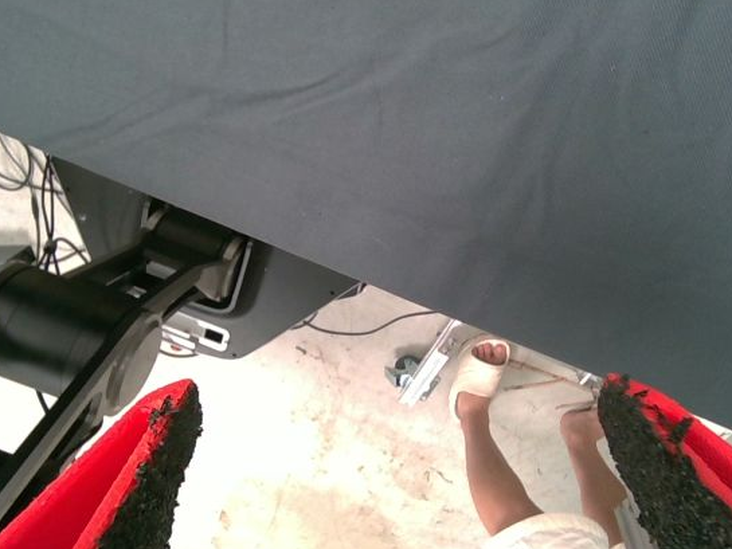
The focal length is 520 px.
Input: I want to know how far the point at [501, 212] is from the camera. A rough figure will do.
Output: Maybe 0.27 metres.
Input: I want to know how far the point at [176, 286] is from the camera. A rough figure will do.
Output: Maybe 0.75 metres.
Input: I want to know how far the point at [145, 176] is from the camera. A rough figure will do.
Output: Maybe 0.28 metres.
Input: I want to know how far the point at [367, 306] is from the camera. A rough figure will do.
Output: Maybe 1.47 metres.
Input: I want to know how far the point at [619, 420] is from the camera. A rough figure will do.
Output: Maybe 0.09 metres.
